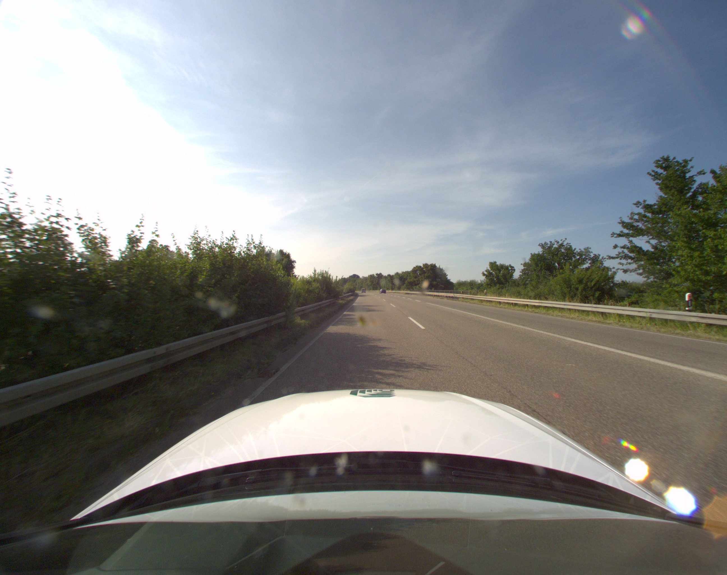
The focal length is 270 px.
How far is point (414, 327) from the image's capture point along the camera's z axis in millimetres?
10491

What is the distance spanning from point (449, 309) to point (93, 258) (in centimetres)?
1760

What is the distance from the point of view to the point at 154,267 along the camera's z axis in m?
4.07

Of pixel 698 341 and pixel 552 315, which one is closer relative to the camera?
pixel 698 341

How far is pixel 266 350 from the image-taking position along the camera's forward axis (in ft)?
20.3

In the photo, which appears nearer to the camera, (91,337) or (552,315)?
(91,337)

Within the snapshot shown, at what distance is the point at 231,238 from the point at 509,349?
25.5 feet

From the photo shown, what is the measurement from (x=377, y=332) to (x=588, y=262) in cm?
2633

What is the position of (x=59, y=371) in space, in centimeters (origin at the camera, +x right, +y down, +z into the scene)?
(-302, 82, 266)

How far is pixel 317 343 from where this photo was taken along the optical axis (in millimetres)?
7774

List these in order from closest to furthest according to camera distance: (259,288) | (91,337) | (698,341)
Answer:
(91,337), (259,288), (698,341)

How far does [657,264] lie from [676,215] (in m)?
3.32

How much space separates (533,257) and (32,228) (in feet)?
108

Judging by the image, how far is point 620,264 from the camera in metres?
19.6

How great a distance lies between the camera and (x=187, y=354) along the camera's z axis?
14.0 feet

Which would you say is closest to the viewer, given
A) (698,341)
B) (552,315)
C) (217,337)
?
(217,337)

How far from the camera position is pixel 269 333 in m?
7.81

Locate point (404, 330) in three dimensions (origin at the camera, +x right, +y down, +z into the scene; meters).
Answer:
(1.31, 1.58, 9.89)

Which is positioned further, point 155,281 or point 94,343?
point 155,281

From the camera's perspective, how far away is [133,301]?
11.3 feet

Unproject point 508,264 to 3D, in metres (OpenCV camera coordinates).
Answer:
(17.79, -2.66, 34.71)

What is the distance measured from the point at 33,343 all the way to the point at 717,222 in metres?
23.0

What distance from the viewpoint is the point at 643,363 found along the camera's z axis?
528 centimetres
